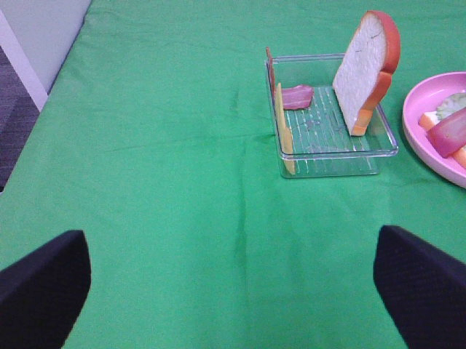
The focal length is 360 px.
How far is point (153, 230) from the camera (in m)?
0.399
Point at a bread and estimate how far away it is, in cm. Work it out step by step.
Pixel: (362, 76)
Opposite edges: (345, 120), (390, 17)
Span in the image = √((390 - 345)² + (120 - 17)²) = 112 px
Actual span ≈ 13.4 cm
Distance from the camera = focal length · actual span / span in the image = 360 · 13.4 / 112 = 43.1 cm
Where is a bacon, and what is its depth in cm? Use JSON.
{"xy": [298, 96], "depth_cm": 52.4}
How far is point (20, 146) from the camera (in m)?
1.423
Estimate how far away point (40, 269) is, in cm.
9.2
